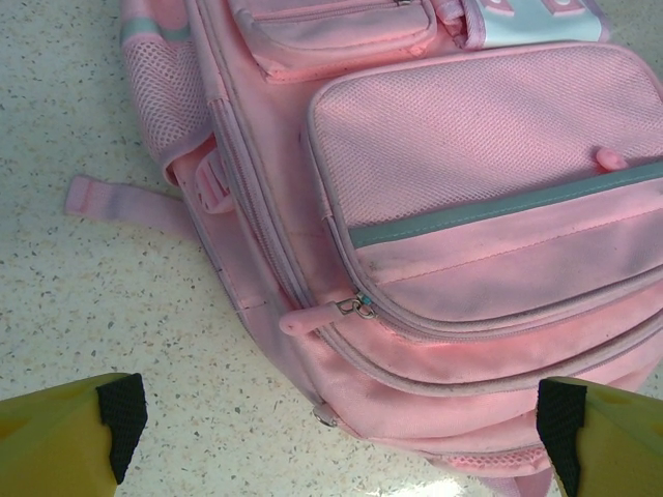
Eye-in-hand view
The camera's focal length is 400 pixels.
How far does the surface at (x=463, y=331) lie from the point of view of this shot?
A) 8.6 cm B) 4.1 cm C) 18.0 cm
C)

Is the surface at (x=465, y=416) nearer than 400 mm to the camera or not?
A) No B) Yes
B)

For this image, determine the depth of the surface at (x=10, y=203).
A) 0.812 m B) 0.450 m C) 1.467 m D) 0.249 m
D)

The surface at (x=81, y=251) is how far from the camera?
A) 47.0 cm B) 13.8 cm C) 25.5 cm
C)

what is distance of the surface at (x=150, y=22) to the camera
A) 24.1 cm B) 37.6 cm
A)

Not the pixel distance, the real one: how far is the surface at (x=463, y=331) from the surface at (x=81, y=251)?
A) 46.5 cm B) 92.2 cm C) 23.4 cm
C)

